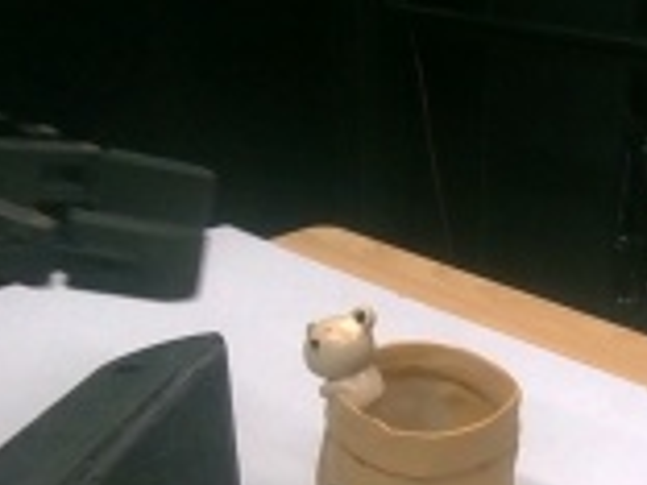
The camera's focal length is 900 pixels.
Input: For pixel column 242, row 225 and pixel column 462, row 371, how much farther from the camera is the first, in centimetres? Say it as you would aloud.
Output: one hundred twenty-three centimetres
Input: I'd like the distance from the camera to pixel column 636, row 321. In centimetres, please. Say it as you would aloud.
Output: two hundred five centimetres
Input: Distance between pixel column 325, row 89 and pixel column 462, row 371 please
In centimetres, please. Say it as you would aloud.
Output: one hundred thirty-five centimetres
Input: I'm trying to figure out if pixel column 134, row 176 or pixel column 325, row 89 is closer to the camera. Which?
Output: pixel column 134, row 176
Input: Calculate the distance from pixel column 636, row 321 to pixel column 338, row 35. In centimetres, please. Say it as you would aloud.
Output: ninety-nine centimetres
